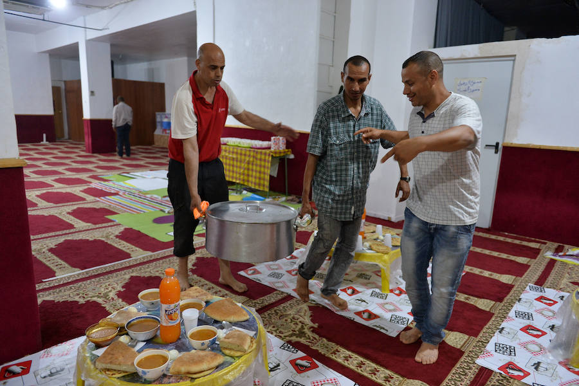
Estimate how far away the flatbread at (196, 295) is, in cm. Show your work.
Opposite edges: (180, 293), (213, 296)
Physical size ≈ 14.3 cm
Apparent size = sqrt((213 - 180)^2 + (296 - 293)^2) = 33 px
Focal length ≈ 370 px
Distance = focal length * physical size / apparent size = 370 * 14.3 / 33 = 160.3 cm
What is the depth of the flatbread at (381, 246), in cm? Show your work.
Opposite edges: (369, 244), (390, 251)
Physical size ≈ 17.2 cm
Apparent size = sqrt((390 - 369)^2 + (251 - 244)^2) = 22 px
Distance = focal length * physical size / apparent size = 370 * 17.2 / 22 = 289.3 cm
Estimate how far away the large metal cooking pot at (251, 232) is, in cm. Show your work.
Opposite edges: (205, 232), (295, 232)
Physical size ≈ 36.2 cm
Apparent size = 295 - 205 = 90 px
Distance = focal length * physical size / apparent size = 370 * 36.2 / 90 = 148.8 cm
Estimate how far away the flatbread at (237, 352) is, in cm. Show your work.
Opposite edges: (221, 351), (256, 344)
Physical size ≈ 11.9 cm
Apparent size = sqrt((256 - 221)^2 + (351 - 344)^2) = 36 px
Distance = focal length * physical size / apparent size = 370 * 11.9 / 36 = 122.3 cm
